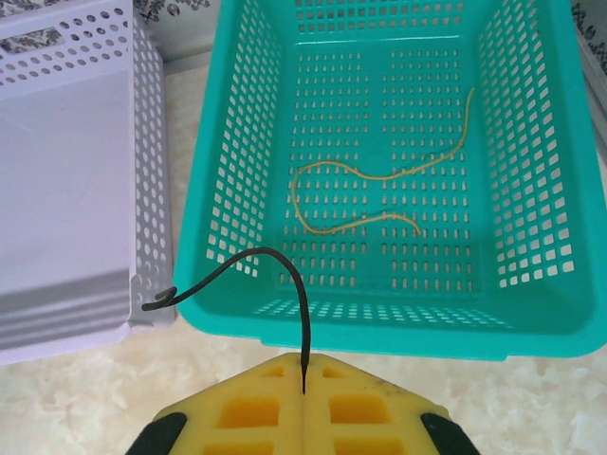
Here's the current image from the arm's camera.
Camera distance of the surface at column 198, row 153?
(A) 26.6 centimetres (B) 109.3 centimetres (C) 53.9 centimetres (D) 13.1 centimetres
(A) 26.6 centimetres
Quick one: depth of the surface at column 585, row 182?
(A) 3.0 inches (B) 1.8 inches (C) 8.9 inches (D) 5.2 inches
(C) 8.9 inches
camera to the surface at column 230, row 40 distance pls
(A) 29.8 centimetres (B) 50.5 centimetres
(A) 29.8 centimetres
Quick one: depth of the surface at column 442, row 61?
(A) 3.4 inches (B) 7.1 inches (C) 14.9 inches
(C) 14.9 inches
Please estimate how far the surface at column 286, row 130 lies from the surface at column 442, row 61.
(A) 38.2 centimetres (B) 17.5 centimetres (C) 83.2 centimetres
(B) 17.5 centimetres
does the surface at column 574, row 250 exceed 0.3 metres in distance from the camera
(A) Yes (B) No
(B) No
